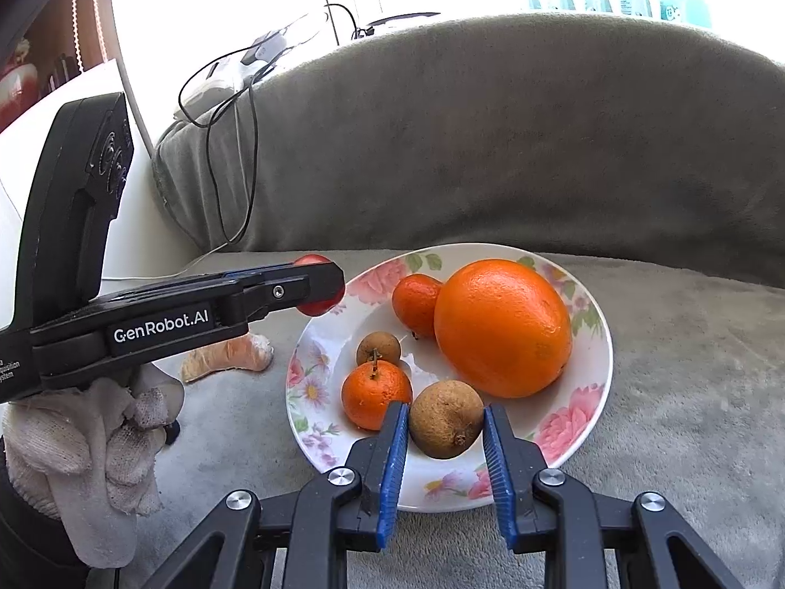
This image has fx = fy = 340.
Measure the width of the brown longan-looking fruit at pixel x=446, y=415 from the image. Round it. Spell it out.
three centimetres
